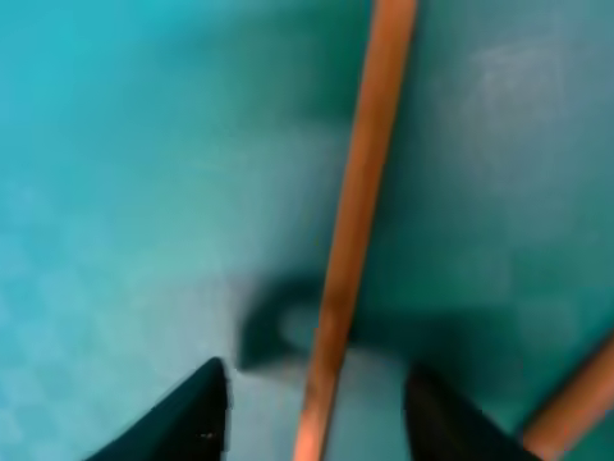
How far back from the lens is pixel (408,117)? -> 7.7 centimetres
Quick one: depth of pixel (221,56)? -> 8.2 centimetres
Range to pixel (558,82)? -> 7.1 centimetres
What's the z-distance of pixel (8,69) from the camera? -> 9.2 centimetres
